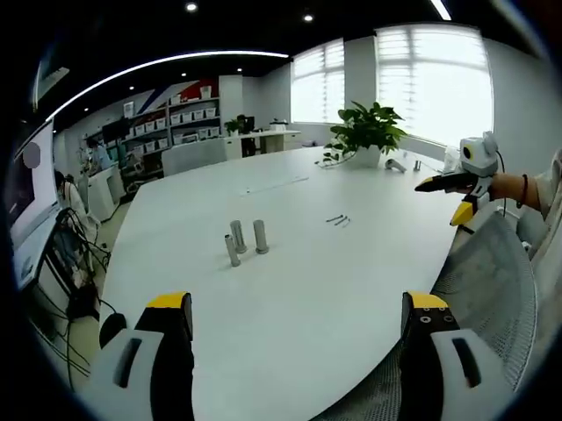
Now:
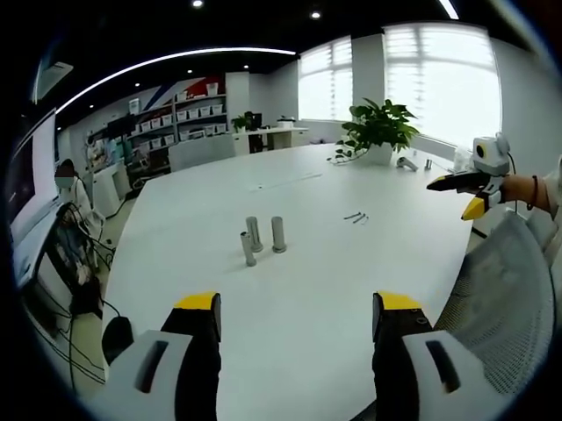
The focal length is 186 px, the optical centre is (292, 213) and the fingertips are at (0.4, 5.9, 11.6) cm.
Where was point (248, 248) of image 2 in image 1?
[232, 249]
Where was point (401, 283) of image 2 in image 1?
[384, 284]
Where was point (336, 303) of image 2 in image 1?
[316, 302]
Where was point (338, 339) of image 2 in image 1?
[318, 337]
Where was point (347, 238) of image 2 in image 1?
[330, 240]
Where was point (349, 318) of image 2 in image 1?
[329, 317]
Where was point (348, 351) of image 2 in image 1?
[330, 349]
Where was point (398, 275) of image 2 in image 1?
[379, 276]
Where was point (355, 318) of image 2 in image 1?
[335, 317]
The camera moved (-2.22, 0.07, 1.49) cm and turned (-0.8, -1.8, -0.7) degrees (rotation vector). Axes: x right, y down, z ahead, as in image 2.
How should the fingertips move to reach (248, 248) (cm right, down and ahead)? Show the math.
In image 1: (232, 249)
Lens distortion: too large to triangulate
Estimated depth ≈ 28.6 cm
Right of the camera ≈ -7.1 cm
Down from the camera ≈ 5.4 cm
From the fingertips = (right, down, depth) − fingertips = (-7.1, 5.4, 28.6) − (0.4, 5.9, 11.6) = (-7.5, -0.5, 17.0) cm
If I closed now, would that point be between the fingertips? no
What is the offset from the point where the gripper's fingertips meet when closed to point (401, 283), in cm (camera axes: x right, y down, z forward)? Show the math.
In image 1: (384, 284)
Lens distortion: too large to triangulate
Estimated depth ≈ 24.7 cm
Right of the camera ≈ 17.5 cm
Down from the camera ≈ 11.3 cm
From the fingertips = (right, down, depth) − fingertips = (17.5, 11.3, 24.7) − (0.4, 5.9, 11.6) = (17.1, 5.4, 13.1) cm
If I closed now, would that point be between the fingertips? no
